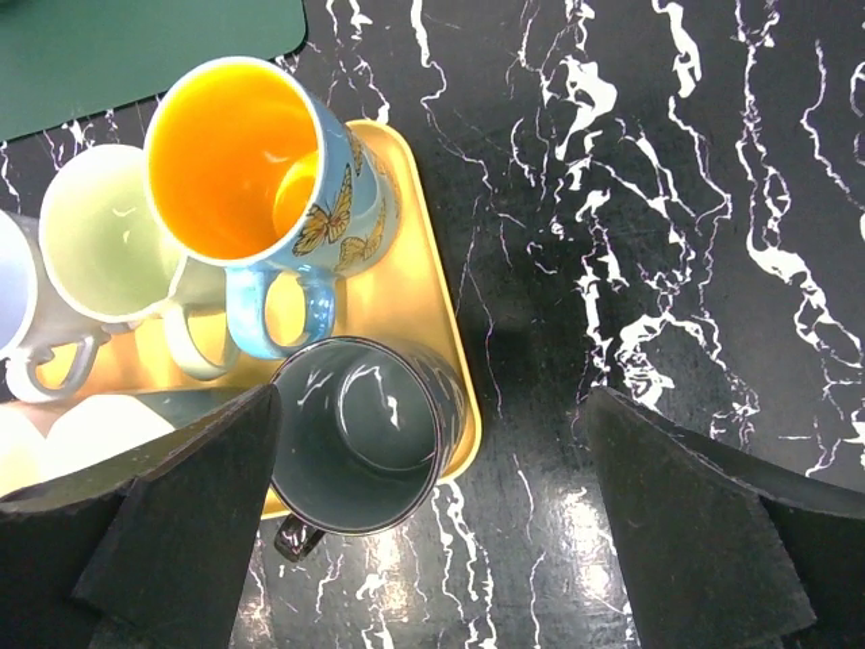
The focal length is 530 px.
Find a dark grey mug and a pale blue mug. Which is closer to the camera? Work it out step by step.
Dark grey mug: pixel (373, 411), depth: about 32.0 cm
Pale blue mug: pixel (268, 192), depth: about 28.9 cm
Comparison: 28.9 < 32.0
Closer to the camera: pale blue mug
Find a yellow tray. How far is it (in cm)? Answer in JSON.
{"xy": [376, 304], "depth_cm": 32.4}
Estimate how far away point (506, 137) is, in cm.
31.0
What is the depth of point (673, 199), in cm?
29.2
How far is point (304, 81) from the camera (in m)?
0.334
